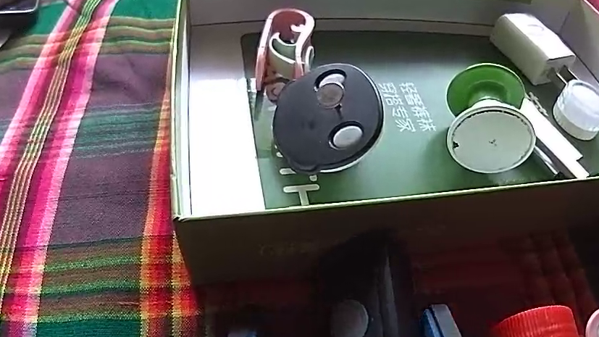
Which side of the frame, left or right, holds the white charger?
right

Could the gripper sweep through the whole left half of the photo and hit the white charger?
no

